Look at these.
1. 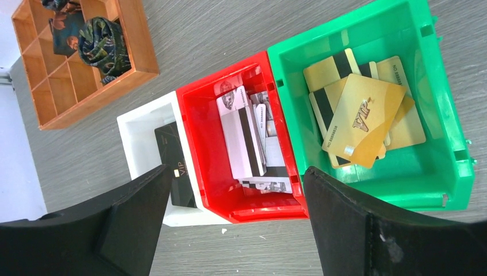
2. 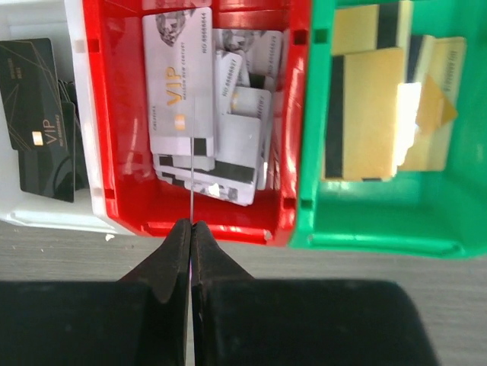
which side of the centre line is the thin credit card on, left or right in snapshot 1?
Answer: Right
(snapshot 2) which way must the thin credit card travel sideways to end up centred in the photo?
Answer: Right
